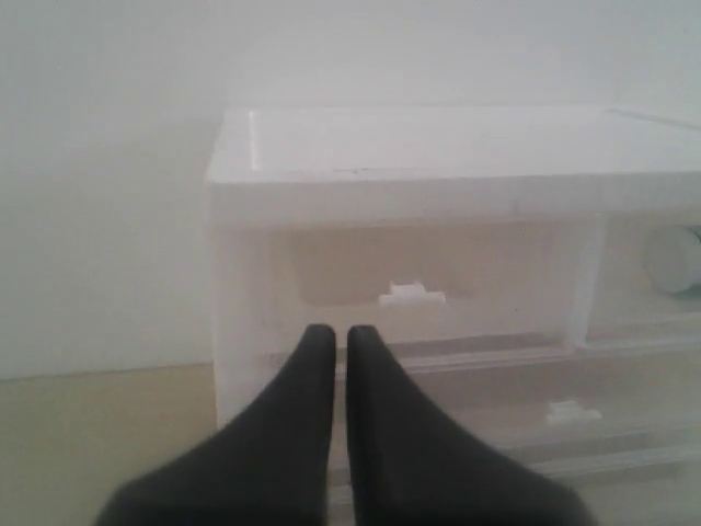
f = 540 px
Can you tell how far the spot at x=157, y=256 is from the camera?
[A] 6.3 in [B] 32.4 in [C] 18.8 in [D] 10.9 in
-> [C]
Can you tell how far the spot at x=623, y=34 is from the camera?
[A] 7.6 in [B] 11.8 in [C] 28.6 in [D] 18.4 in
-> [D]
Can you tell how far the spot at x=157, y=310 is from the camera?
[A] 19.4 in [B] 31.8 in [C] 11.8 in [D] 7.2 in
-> [A]
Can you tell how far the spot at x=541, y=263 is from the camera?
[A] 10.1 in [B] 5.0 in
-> [A]
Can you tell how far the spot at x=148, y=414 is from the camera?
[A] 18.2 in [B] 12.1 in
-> [A]
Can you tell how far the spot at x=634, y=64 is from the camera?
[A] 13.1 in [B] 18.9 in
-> [B]
